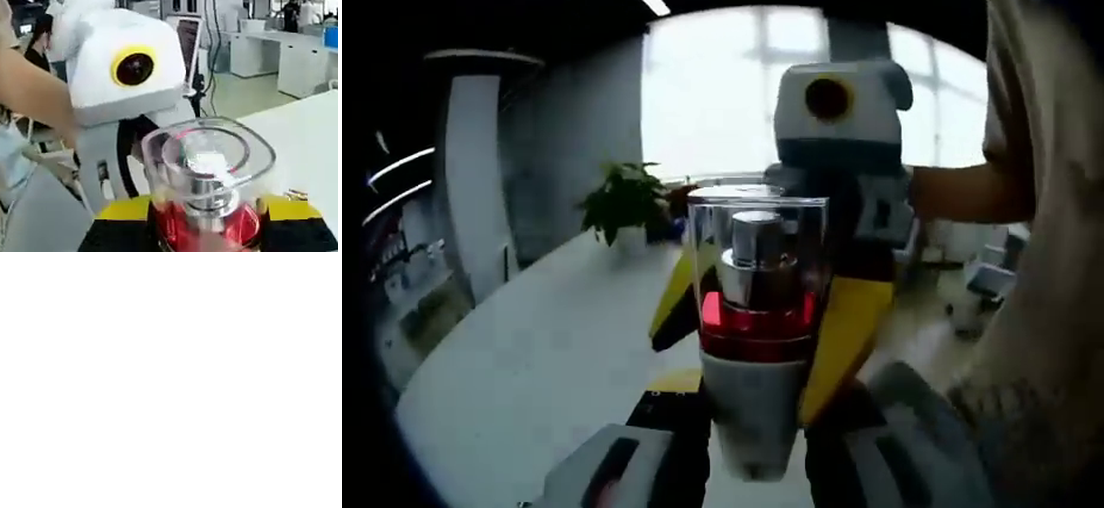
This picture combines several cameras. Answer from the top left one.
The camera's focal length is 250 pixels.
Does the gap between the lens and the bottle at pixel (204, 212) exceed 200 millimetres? no
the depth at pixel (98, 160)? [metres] 0.148 metres
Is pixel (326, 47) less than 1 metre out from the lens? no
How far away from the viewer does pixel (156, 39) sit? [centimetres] 12.6 centimetres
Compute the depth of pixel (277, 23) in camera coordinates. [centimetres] 417.5 centimetres
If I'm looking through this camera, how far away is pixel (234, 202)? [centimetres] 8.1 centimetres
